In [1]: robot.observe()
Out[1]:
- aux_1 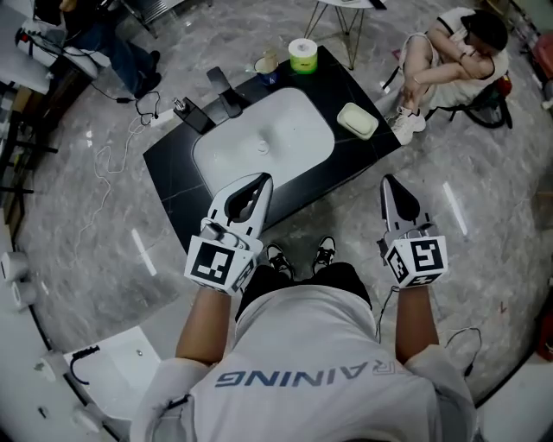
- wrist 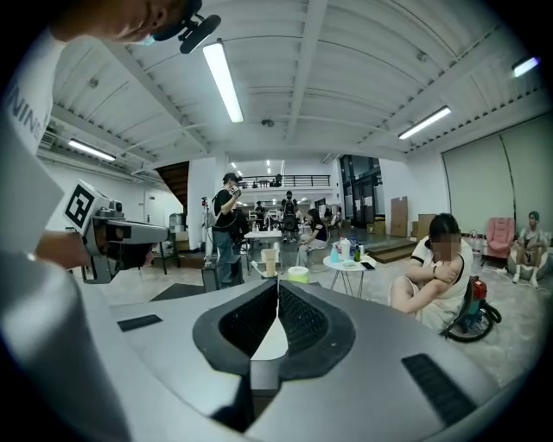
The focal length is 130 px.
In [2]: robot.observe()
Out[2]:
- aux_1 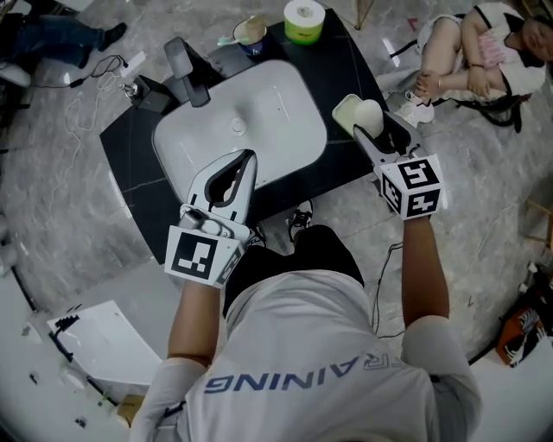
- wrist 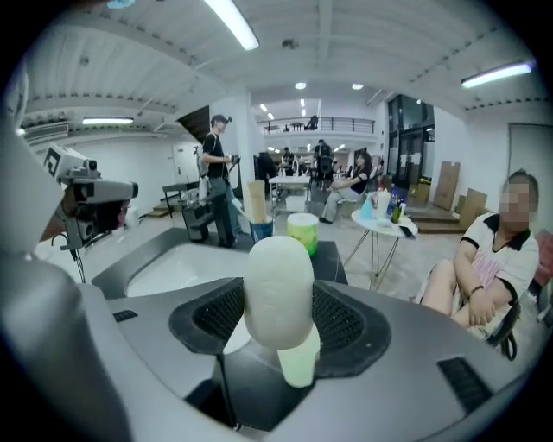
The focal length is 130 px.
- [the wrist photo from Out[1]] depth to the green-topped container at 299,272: 55 centimeters
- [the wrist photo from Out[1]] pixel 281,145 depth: 273 centimeters
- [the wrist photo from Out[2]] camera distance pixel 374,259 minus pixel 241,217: -137 centimeters
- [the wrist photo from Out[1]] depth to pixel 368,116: 178 centimeters
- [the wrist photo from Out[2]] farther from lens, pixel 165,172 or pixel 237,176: Pixel 165,172
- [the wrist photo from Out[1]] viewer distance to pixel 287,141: 264 centimeters
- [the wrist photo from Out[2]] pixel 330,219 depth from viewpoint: 224 centimeters
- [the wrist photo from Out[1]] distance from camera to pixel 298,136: 264 centimeters
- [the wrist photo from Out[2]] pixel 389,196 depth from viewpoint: 73 centimeters
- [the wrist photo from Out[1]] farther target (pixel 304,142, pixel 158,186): Pixel 158,186
